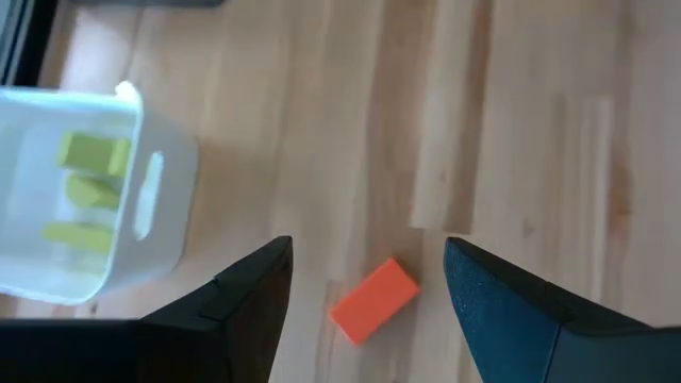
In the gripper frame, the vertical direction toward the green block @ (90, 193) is down.
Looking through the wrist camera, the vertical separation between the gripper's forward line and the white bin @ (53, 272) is 9.1 cm down.
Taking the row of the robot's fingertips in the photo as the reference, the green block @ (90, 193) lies above it.
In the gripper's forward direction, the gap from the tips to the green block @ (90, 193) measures 15.4 cm.
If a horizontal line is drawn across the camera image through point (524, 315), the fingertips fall above it.
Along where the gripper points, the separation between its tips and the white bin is 12.9 cm.
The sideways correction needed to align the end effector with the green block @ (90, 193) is 20.8 cm left.
